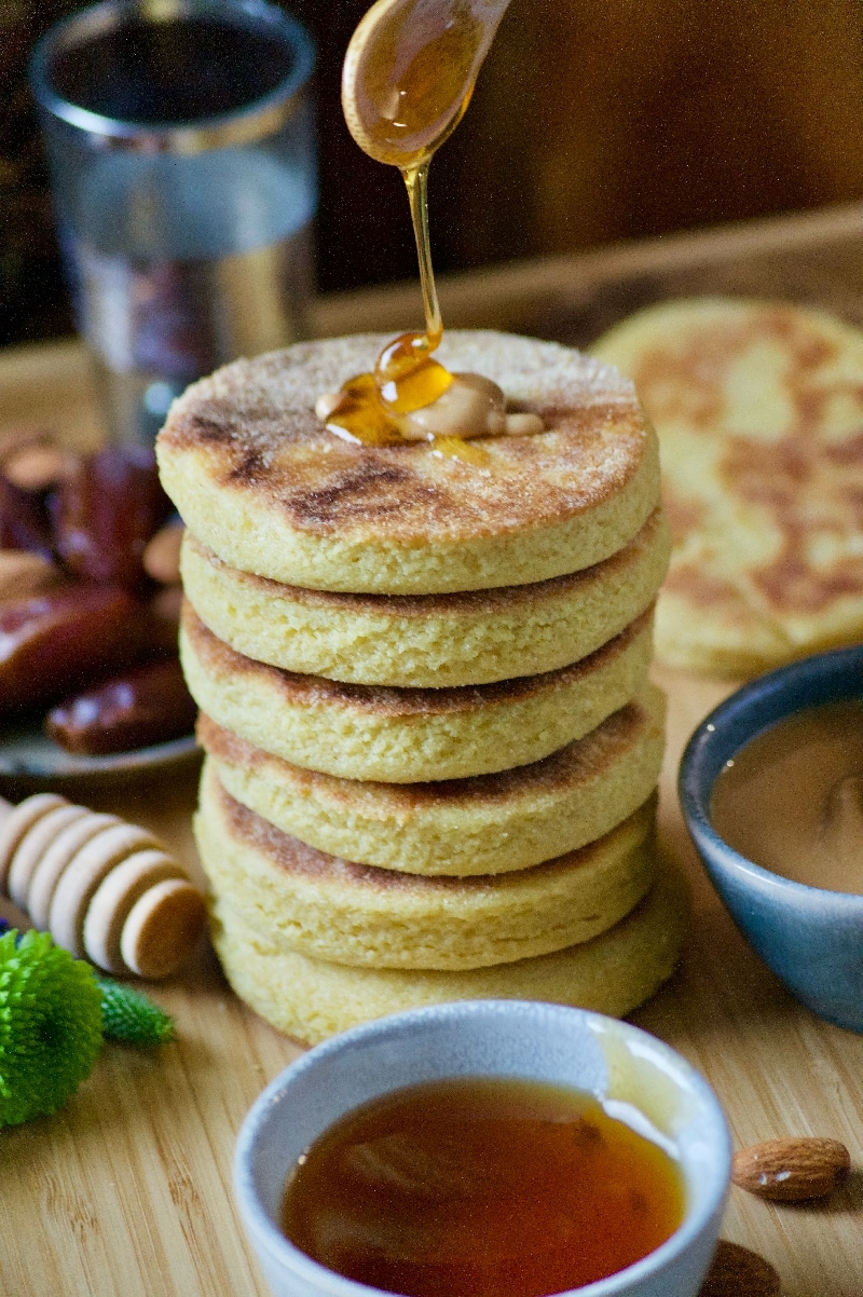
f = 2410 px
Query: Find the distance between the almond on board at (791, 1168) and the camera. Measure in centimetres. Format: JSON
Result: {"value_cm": 45.1}
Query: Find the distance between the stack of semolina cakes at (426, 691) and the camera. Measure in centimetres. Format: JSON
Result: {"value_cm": 45.1}
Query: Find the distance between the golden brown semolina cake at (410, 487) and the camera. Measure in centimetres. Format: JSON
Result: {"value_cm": 44.7}
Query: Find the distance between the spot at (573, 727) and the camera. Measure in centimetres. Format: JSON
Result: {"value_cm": 45.9}
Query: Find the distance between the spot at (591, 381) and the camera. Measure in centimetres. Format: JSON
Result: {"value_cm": 48.3}
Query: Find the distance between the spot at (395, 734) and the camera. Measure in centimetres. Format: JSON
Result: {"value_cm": 44.7}
